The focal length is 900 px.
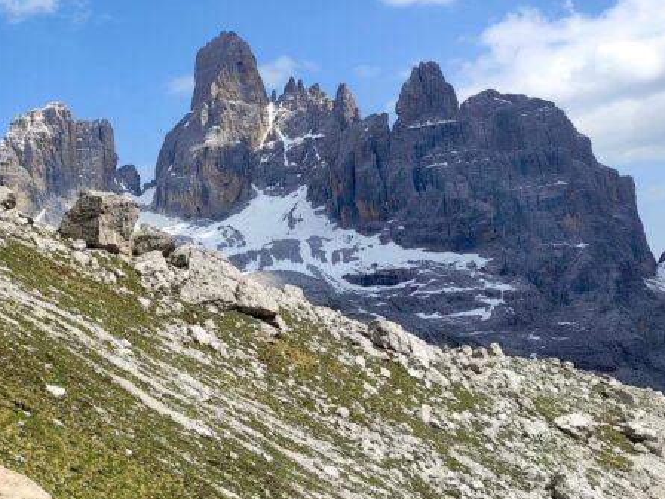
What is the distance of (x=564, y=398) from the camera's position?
81.4 metres

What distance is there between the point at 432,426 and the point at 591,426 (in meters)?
22.0

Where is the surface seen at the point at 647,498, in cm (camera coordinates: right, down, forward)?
(2187, 1754, 6999)

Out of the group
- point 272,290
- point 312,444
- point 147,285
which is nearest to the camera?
point 312,444

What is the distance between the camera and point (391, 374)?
66333 millimetres

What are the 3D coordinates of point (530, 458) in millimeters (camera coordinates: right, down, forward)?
(12954, 13966, 64880)

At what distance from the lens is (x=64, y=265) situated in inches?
2048

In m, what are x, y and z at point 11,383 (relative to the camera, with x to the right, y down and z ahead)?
(-9.79, 4.14, 26.66)

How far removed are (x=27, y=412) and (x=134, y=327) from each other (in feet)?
79.0

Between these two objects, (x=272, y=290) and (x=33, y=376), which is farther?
(x=272, y=290)

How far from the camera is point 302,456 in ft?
144

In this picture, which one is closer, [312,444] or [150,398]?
[150,398]

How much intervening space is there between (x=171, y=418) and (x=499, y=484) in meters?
27.9

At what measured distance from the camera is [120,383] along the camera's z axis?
36.5m

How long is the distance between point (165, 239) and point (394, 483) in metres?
24.6

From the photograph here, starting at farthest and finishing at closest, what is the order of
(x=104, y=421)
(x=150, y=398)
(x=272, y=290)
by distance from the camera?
(x=272, y=290) → (x=150, y=398) → (x=104, y=421)

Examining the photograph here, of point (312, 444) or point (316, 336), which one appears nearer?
point (312, 444)

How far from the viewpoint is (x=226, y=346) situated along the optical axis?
5506cm

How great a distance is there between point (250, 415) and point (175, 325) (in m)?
10.7

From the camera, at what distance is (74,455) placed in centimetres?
2393

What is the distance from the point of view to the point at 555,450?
6898 centimetres

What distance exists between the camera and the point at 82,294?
48835 millimetres

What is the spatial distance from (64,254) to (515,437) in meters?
34.2
